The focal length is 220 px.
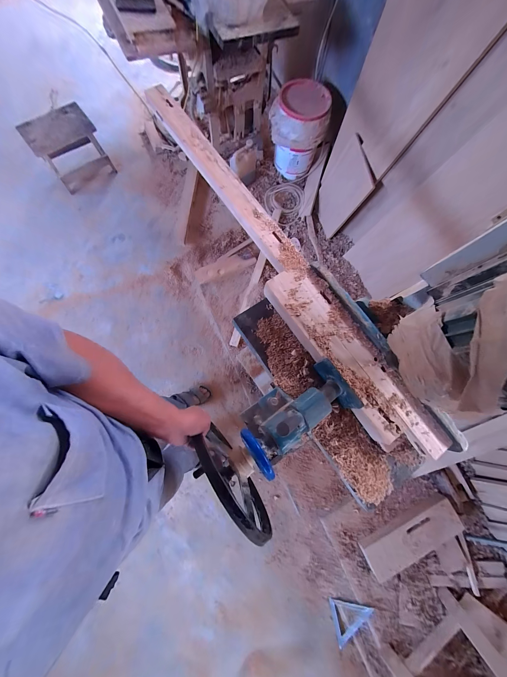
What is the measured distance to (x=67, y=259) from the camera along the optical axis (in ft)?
5.07

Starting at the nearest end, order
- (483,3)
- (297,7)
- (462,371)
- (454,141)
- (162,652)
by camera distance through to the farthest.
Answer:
(462,371) → (483,3) → (454,141) → (297,7) → (162,652)

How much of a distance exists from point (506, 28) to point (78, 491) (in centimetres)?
148.3

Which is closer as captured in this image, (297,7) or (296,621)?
(297,7)

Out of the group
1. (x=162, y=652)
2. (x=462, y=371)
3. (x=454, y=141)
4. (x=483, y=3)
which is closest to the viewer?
(x=462, y=371)

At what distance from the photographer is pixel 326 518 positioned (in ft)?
3.89

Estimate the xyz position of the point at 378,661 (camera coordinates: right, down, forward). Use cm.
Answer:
(59.4, 152.8, 105.0)

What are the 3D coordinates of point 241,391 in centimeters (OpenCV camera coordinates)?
(-7.5, 31.5, 132.7)

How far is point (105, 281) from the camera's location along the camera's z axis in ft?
4.96

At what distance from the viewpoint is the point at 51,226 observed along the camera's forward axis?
1.58m

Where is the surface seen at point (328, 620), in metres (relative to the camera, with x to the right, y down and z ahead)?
(0.381, 1.437, 1.129)

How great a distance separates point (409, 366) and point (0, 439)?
411mm

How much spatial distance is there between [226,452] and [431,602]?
147.3 cm

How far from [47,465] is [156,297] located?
1.41m

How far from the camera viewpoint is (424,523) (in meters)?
1.10

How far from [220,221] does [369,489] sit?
1.70m

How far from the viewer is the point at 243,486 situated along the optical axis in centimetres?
49.7

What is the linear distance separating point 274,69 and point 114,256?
1.83 meters

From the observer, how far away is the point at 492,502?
3.705ft

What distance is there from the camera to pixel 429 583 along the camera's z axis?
109.9cm

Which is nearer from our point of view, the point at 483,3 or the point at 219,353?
the point at 483,3

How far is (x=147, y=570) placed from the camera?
1.12m

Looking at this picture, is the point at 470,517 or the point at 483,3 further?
the point at 470,517
